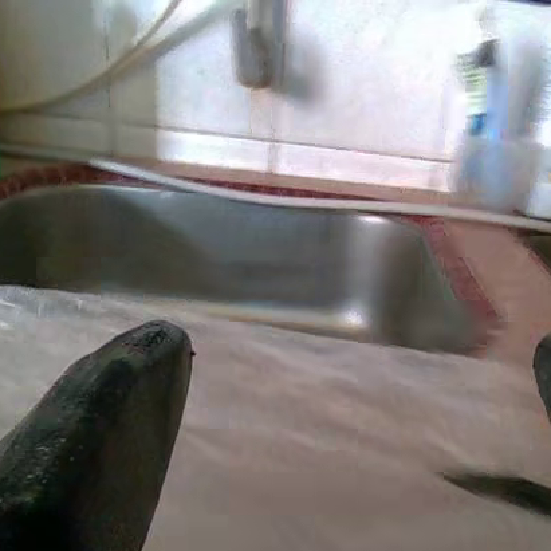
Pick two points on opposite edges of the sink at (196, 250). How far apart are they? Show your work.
Real size ≈ 12.5 cm
Endpoints: (189, 303), (205, 194)
Size in pixels = √((205 - 189)² + (303 - 194)²) = 110 px
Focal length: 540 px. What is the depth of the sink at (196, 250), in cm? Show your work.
Depth = focal length × real size / size in pixels = 540 × 12.5 / 110 = 61.4 cm
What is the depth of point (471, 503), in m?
0.172
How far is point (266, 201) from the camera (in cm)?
56.2
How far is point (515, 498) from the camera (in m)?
0.177
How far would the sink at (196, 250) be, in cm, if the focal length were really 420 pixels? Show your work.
Depth = focal length × real size / size in pixels = 420 × 12.5 / 110 = 47.7 cm
